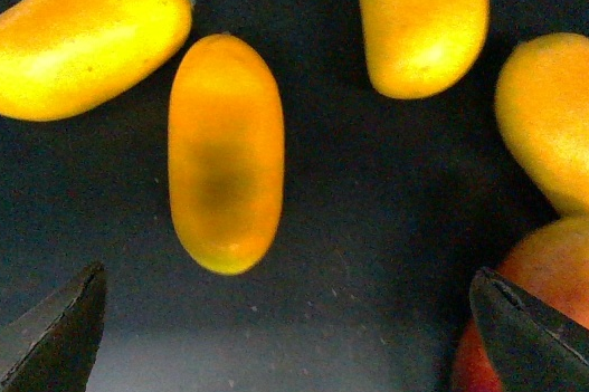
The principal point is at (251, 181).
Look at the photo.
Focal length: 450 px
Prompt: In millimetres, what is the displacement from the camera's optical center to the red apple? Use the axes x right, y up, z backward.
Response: (116, -31, -167)

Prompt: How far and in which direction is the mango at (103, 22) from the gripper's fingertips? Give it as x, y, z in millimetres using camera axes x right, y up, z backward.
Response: (-76, 95, -102)

